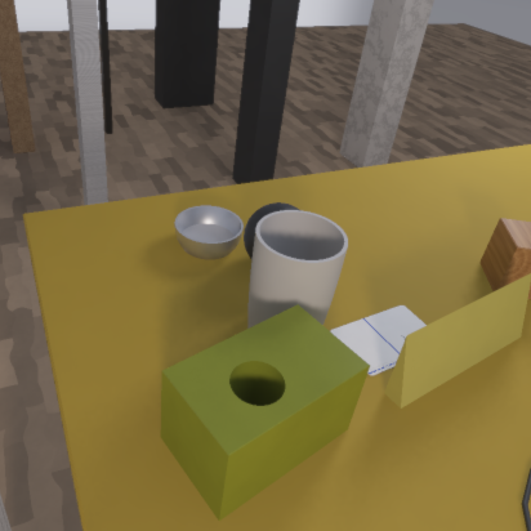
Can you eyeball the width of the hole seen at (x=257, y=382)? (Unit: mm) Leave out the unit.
33
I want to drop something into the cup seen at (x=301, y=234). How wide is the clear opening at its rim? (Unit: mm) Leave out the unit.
63
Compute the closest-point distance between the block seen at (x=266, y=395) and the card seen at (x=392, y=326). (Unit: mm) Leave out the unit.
52
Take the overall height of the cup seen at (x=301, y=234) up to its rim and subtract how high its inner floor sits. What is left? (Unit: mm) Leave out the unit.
97
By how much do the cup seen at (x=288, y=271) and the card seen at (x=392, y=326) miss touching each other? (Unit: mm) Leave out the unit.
12
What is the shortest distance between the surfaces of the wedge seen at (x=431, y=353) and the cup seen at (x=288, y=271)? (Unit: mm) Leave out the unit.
61
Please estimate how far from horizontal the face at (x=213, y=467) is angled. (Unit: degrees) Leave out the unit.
90
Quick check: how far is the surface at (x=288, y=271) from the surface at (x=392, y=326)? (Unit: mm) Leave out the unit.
147
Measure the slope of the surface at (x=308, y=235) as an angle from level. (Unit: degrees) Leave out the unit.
89
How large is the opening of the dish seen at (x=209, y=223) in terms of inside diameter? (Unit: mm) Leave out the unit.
65
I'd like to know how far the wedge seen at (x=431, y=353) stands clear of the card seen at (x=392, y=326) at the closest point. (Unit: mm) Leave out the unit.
10
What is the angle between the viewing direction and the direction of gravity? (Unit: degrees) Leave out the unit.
53
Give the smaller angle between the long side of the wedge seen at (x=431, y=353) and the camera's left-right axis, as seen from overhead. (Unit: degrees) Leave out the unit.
36
